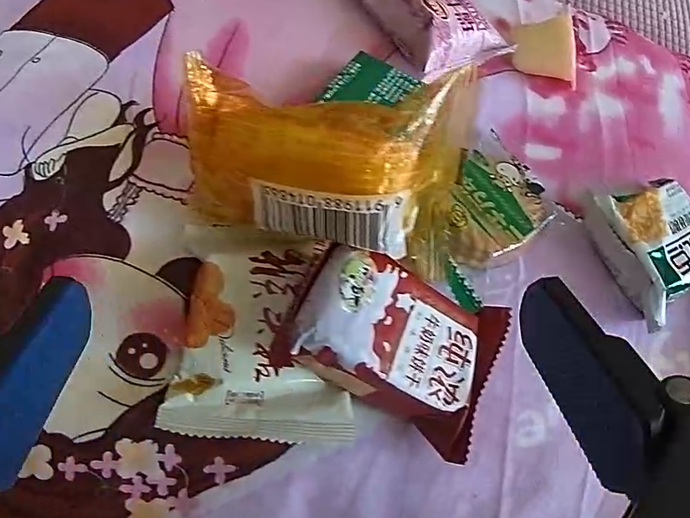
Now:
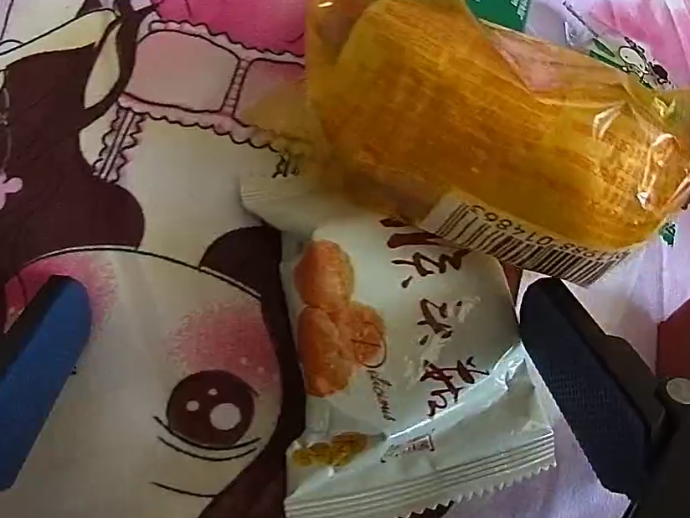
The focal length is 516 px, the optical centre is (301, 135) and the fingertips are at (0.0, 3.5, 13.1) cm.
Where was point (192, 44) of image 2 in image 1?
[176, 148]
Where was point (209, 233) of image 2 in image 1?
[164, 258]
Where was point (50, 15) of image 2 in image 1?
[96, 124]
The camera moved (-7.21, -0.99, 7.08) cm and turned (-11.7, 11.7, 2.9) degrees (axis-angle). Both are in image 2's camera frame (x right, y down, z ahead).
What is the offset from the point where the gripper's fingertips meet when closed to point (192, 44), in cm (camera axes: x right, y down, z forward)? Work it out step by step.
Same point in image 1: (176, 148)
Lens distortion: small
With the camera's turn undone = (176, 148) rotated by (11.7, -11.7, -2.9) degrees = (52, 48)
Shift in x = 52 − 192 = -140 px
Pixels from centre = 52 − 301 = -249 px
Depth = (focal length × move right − pixels from centre × move ahead) / shift = (516 × (-7.21) − (-249) × 7.08) / (-140) = (-3720.36 − (-1762.92)) / (-140) = -1957.44 / (-140) = 14.0 cm
Right of the camera ≈ -3.1 cm
Down from the camera ≈ -2.6 cm
Offset = (right, down, depth) − fingertips = (-3.1, -2.6, 14.0) − (0.0, 3.5, 13.1) = (-3.1, -6.1, 0.9) cm
Between the fingers? no
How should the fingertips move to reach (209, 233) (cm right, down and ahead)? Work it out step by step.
Same point in image 1: (164, 258)
Lens distortion: small
With the camera's turn undone = (164, 258) rotated by (11.7, -11.7, -2.9) degrees = (53, 165)
Shift in x = 53 − 209 = -156 px
Pixels from centre = 53 − 301 = -248 px
Depth = (focal length × move right − pixels from centre × move ahead) / shift = (516 × (-7.21) − (-248) × 7.08) / (-156) = (-3720.36 − (-1755.84)) / (-156) = -1964.52 / (-156) = 12.6 cm
Right of the camera = (x − centre x) × depth / focal length = (209 − 301) × 12.6 / 516 = -2.2 cm
Down from the camera = (y − centre y) × depth / focal length = (233 − 135) × 12.6 / 516 = 2.4 cm
Offset = (right, down, depth) − fingertips = (-2.2, 2.4, 12.6) − (0.0, 3.5, 13.1) = (-2.2, -1.1, -0.5) cm
Between the fingers? maybe
